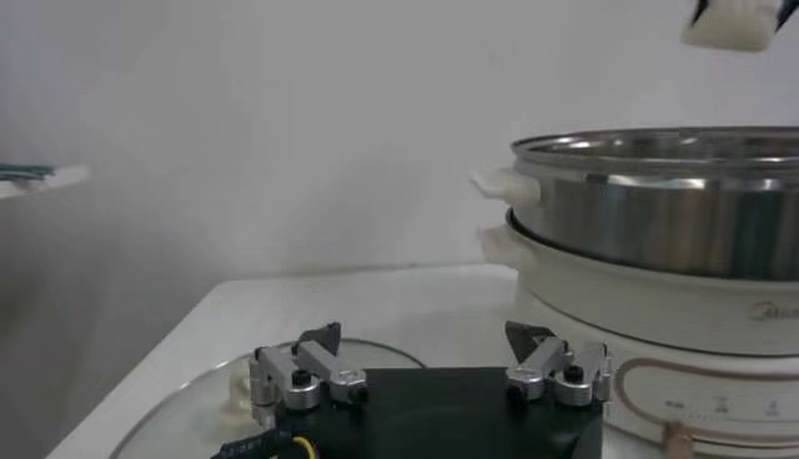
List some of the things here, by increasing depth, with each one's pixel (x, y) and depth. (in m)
- stainless steel steamer pot: [723, 202], 0.234 m
- white electric cooker: [709, 357], 0.265 m

